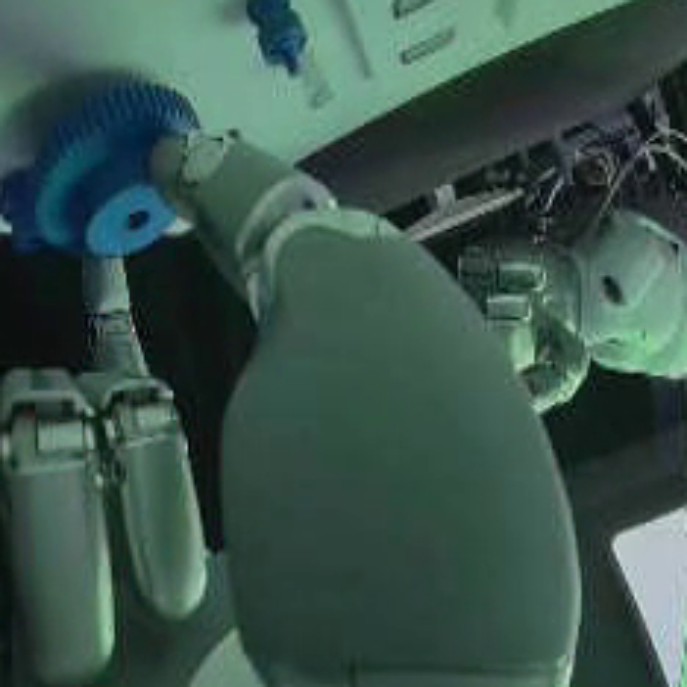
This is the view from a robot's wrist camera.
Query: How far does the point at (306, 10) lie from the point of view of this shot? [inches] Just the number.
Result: 4.3
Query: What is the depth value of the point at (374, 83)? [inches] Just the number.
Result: 7.2
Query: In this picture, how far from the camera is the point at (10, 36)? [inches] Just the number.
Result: 2.2
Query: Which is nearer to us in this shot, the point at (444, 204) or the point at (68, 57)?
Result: point at (68, 57)
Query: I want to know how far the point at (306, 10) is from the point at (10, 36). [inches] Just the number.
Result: 3.5
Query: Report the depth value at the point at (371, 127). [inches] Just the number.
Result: 9.6
